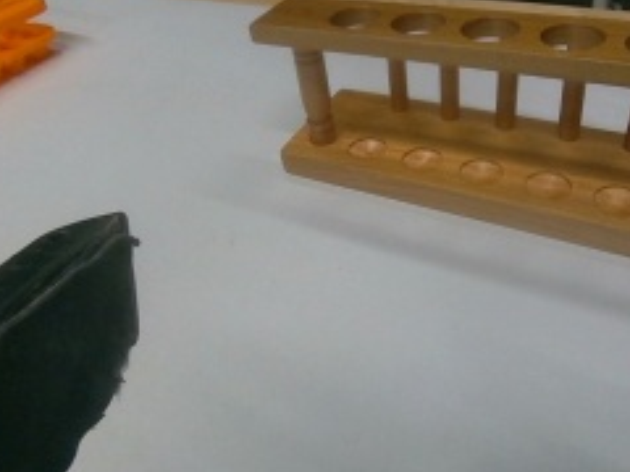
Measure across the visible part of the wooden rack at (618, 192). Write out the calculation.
True size ≈ 9.0 cm
Opposite edges: (565, 239), (583, 16)
Size in pixels = √((583 - 565)² + (239 - 16)²) = 224 px
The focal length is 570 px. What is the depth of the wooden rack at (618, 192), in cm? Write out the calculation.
Distance = focal length × true size / size in pixels = 570 × 9.0 / 224 = 22.9 cm
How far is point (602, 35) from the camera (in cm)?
20.6
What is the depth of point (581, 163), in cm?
26.0
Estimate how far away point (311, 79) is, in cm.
27.3
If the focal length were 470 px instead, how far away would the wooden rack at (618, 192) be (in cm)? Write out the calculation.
Distance = focal length × true size / size in pixels = 470 × 9.0 / 224 = 18.9 cm
